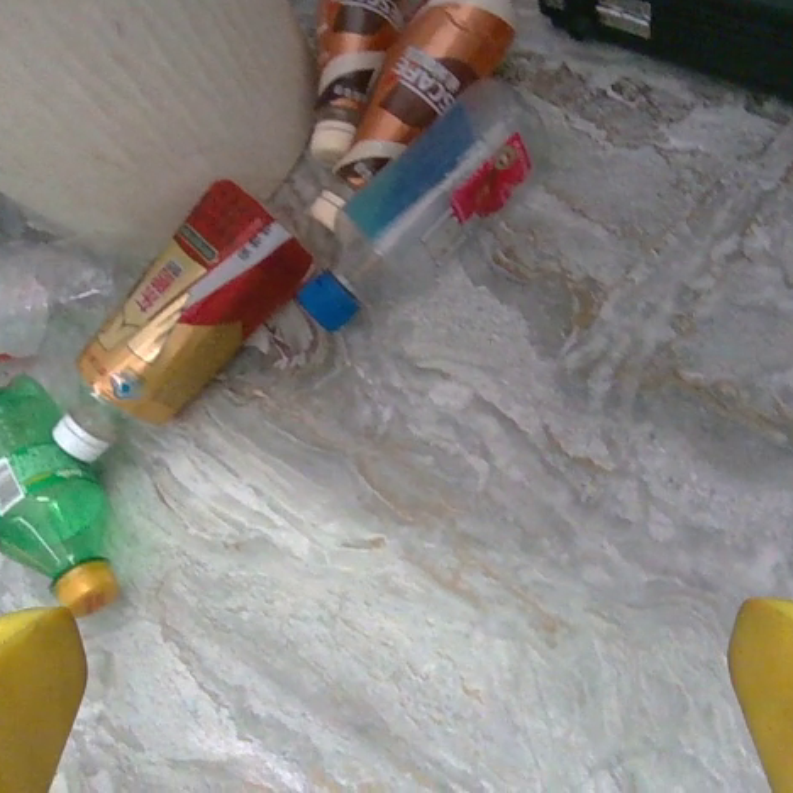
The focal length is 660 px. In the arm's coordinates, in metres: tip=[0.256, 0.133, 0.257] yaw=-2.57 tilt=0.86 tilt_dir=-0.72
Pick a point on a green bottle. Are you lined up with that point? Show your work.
Green bottle: pixel (43, 500)
Where the gripper would land if lowered straight down: (569, 641)
Error right in the image ≈ -0.271 m
Error up in the image ≈ 0.077 m
Image right, in the arm's axes = (cos(yaw), sin(yaw)) = (cos(-2.57), sin(-2.57)) = (-0.841, -0.541)
Image up, in the arm's axes = (-sin(yaw), cos(yaw)) = (0.541, -0.841)
Move = error right × image right + error up × image up = -0.271 × (-0.841, -0.541) + 0.077 × (0.541, -0.841) = (0.270, 0.082) m
Target = tip + move = (0.256, 0.133) + (0.270, 0.082) = (0.526, 0.215) m
Length of the move = √(0.270² + 0.082²) = 0.282 m
Lined up (within 0.02 m)? 0.282 ≥ 0.02, so no
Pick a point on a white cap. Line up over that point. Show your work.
White cap: pixel (72, 438)
Where the gripper would land if lowered straight down: (569, 641)
Error right in the image ≈ -0.265 m
Error up in the image ≈ 0.115 m
Image right, in the arm's axes = (cos(yaw), sin(yaw)) = (cos(-2.57), sin(-2.57)) = (-0.841, -0.541)
Image up, in the arm's axes = (-sin(yaw), cos(yaw)) = (0.541, -0.841)
Move = error right × image right + error up × image up = -0.265 × (-0.841, -0.541) + 0.115 × (0.541, -0.841) = (0.285, 0.047) m
Target = tip + move = (0.256, 0.133) + (0.285, 0.047) = (0.541, 0.180) m
Length of the move = √(0.285² + 0.047²) = 0.289 m
Lined up before the move (within 0.02 m)? 0.289 ≥ 0.02, so no
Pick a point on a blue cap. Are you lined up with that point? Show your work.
Blue cap: pixel (324, 297)
Where the gripper would land if lowered straight down: (569, 641)
Error right in the image ≈ -0.108 m
Error up in the image ≈ 0.178 m
Image right, in the arm's axes = (cos(yaw), sin(yaw)) = (cos(-2.57), sin(-2.57)) = (-0.841, -0.541)
Image up, in the arm's axes = (-sin(yaw), cos(yaw)) = (0.541, -0.841)
Move = error right × image right + error up × image up = -0.108 × (-0.841, -0.541) + 0.178 × (0.541, -0.841) = (0.187, -0.091) m
Target = tip + move = (0.256, 0.133) + (0.187, -0.091) = (0.443, 0.042) m
Length of the move = √(0.187² + (-0.091)²) = 0.208 m
Lined up (within 0.02 m)? 0.208 ≥ 0.02, so no
